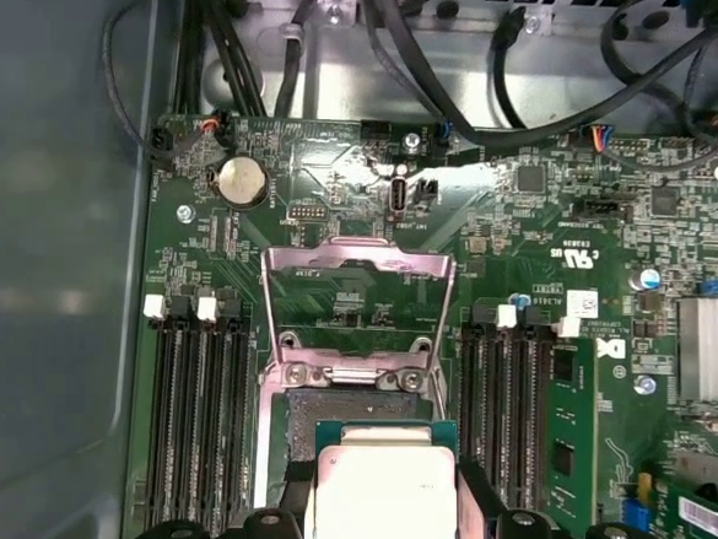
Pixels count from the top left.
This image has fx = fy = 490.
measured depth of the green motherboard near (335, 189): 208 mm
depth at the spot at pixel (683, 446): 197 mm
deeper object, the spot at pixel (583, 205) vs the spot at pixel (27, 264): the spot at pixel (583, 205)
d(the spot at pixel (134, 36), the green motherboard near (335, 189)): 99 mm
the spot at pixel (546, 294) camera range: 204 mm
